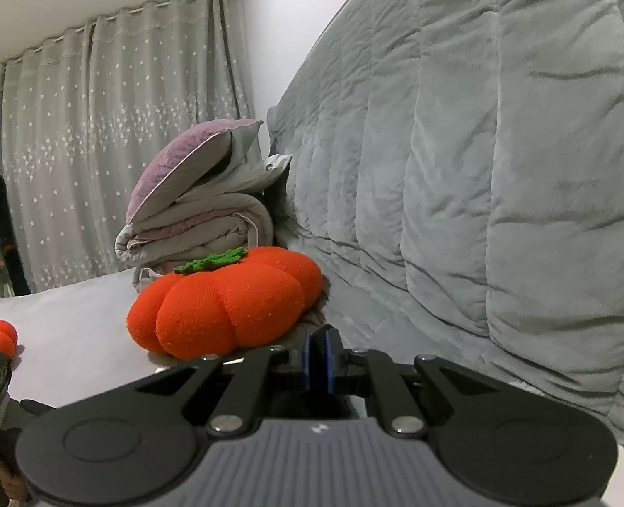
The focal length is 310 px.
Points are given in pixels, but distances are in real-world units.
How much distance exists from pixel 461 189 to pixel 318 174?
46.6cm

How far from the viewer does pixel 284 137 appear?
1.161 metres

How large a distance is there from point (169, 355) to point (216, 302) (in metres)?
0.167

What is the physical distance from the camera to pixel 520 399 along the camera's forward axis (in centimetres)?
5.7

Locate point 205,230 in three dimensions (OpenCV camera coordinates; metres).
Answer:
(-0.328, -0.071, 0.915)

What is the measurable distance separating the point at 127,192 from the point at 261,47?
1.493 meters

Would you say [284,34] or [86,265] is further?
[86,265]

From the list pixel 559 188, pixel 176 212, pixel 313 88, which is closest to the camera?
pixel 559 188

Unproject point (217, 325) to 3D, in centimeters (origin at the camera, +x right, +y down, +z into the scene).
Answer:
(-13.4, 10.1, 41.5)

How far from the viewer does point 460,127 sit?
0.258m

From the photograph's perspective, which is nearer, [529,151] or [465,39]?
[529,151]

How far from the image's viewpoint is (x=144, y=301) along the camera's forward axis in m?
0.478

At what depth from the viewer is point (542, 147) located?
165mm

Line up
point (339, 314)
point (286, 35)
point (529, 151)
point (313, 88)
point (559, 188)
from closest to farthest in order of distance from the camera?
point (559, 188) → point (529, 151) → point (339, 314) → point (313, 88) → point (286, 35)

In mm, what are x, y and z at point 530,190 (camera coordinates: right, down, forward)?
(158, -47, 179)

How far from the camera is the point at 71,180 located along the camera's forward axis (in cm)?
191.5

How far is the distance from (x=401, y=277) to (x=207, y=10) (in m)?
2.866

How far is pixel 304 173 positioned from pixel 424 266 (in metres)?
0.546

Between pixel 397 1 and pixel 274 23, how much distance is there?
165.0 centimetres

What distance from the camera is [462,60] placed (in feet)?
0.818

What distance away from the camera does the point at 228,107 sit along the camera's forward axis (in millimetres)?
2233

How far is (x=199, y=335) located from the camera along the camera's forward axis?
41.1cm

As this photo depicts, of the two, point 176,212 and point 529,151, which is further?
point 176,212
